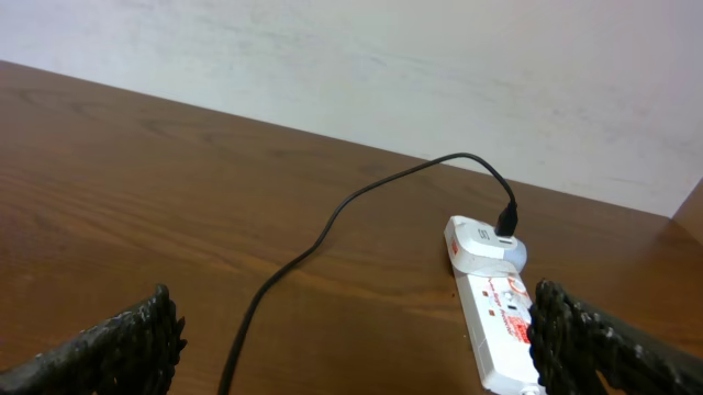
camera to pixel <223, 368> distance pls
Maybe 243 millimetres.
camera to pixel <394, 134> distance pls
Maybe 606 millimetres.
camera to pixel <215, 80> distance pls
Maybe 586 millimetres.
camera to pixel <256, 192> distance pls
Maybe 429 millimetres.
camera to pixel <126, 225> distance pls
Maybe 341 millimetres.
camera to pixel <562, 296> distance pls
Maybe 85 millimetres.
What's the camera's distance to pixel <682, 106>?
About 533 millimetres from the camera.
